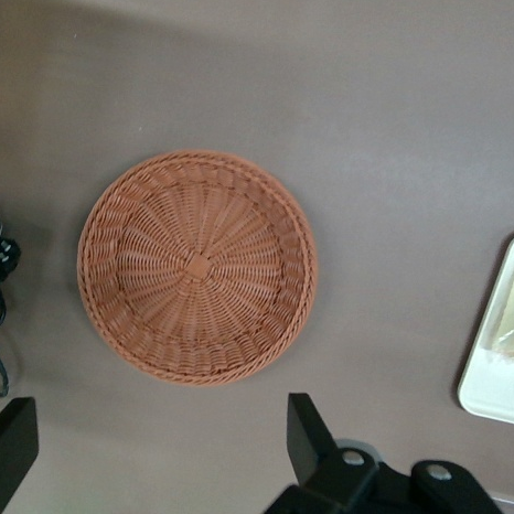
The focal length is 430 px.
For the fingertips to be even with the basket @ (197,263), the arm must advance 15.6 in.
